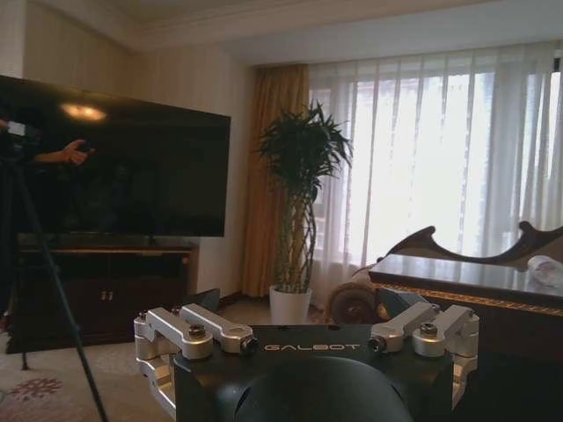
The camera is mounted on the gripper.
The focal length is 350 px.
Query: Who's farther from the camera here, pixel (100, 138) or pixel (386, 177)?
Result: It would be pixel (386, 177).
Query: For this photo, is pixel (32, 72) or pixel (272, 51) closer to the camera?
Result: The closer one is pixel (32, 72).
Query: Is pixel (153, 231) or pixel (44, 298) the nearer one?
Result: Pixel (44, 298) sits closer.
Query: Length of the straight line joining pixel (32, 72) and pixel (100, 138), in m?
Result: Looks like 0.70 m.
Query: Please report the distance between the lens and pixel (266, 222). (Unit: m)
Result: Close to 3.28 m.
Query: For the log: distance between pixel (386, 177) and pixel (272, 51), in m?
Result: I'd say 1.44 m.
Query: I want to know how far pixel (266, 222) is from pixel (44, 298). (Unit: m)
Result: Close to 1.82 m.
